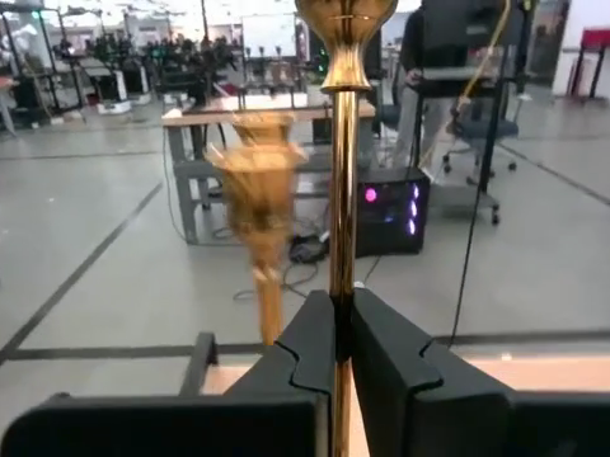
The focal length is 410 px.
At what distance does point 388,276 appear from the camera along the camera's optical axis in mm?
2351

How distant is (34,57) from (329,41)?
22.571 ft

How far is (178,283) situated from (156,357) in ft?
1.99

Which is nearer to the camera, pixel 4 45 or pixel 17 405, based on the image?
pixel 17 405

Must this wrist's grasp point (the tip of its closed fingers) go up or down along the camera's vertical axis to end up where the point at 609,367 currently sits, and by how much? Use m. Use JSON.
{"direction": "down", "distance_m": 0.083}

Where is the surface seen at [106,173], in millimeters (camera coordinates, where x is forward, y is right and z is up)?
(4253, -2081, 578)

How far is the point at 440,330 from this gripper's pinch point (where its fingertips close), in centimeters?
193.3

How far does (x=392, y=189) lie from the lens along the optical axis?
7.982 ft

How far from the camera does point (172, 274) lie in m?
2.42

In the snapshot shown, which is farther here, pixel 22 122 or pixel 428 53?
pixel 22 122

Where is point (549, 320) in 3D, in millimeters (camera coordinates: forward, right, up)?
(1944, 1154, -435)

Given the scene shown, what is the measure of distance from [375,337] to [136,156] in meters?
5.14

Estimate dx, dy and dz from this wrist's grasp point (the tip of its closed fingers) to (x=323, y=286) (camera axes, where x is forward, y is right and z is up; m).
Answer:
(2.123, 0.091, -0.293)

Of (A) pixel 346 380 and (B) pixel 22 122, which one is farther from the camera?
(B) pixel 22 122

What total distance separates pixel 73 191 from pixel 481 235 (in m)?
3.51

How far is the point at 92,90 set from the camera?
5.82 meters

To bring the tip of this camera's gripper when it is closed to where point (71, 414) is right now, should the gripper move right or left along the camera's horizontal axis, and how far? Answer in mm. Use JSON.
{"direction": "left", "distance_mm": 28}

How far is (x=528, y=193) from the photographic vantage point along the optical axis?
11.315ft

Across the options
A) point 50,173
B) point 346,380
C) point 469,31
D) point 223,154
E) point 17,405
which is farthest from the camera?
point 50,173

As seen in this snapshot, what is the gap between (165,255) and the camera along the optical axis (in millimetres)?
2624

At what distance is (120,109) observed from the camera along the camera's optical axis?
5.87 m

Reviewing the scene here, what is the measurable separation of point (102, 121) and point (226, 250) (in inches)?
171.64

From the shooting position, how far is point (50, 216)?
3.26m

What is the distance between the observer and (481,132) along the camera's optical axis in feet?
10.66

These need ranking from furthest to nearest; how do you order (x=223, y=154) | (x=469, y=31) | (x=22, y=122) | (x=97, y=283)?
(x=22, y=122) → (x=469, y=31) → (x=97, y=283) → (x=223, y=154)

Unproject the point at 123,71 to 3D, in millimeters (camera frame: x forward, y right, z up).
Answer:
(5704, -2537, 2198)

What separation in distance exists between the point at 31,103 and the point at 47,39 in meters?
0.91
